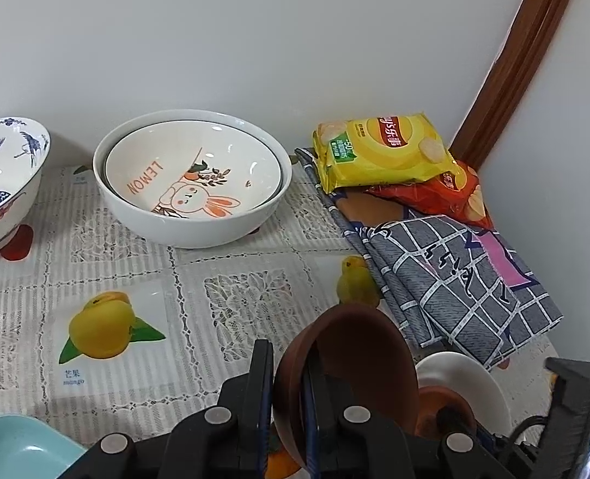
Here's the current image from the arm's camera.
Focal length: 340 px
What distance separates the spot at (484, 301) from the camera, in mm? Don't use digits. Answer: three hundred forty-four millimetres
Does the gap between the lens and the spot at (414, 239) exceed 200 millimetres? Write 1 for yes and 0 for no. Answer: 1
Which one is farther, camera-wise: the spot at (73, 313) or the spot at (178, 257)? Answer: the spot at (178, 257)
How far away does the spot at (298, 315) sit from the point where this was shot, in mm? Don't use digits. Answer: two hundred ninety-three millimetres
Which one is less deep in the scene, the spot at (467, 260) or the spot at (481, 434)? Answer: the spot at (481, 434)
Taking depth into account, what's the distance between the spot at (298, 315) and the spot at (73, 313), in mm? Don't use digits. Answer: one hundred ninety-four millimetres
